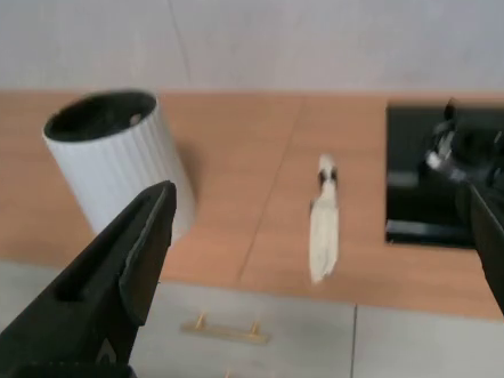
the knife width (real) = 4.3 centimetres
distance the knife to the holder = 28.9 centimetres
